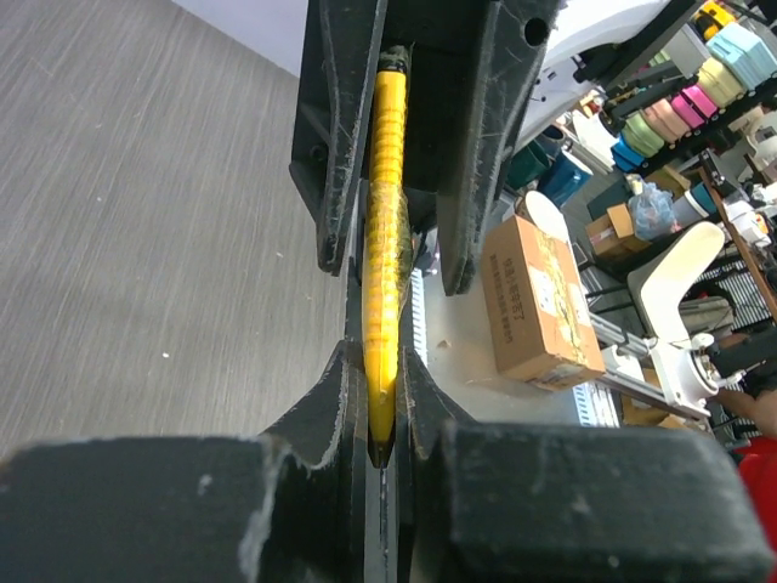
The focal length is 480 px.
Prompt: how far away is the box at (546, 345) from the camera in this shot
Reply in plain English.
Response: The distance between the lens and the box at (546, 345) is 665 millimeters.

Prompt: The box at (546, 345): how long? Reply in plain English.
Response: The physical length of the box at (546, 345) comes to roughly 285 millimeters.

